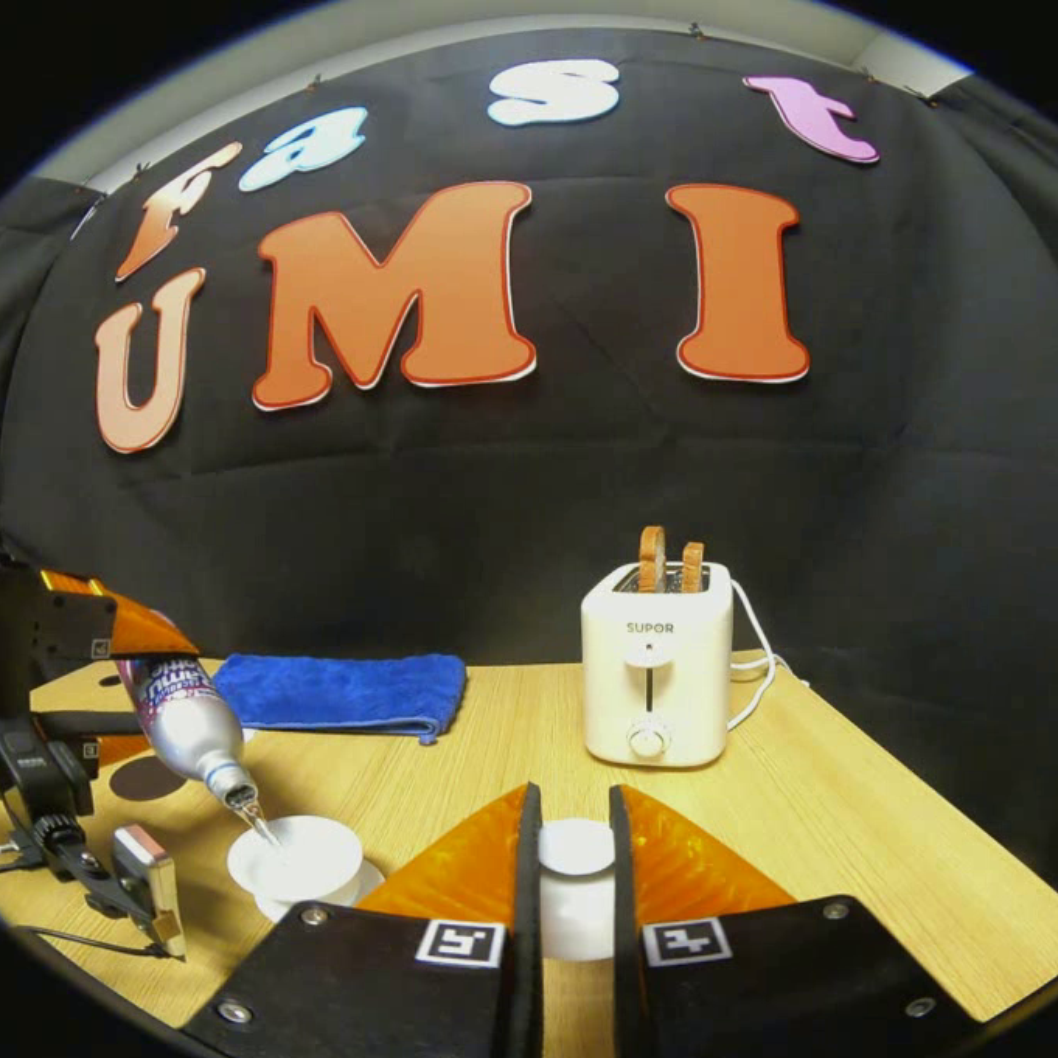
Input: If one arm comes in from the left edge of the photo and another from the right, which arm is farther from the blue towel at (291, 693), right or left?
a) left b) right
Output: b
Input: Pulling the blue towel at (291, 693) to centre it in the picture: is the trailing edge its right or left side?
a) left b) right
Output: a
